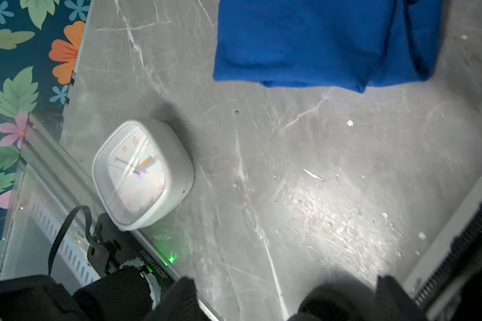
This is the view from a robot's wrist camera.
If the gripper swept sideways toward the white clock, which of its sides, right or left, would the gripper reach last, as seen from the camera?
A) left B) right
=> A)
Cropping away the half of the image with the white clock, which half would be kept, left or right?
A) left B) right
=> B)
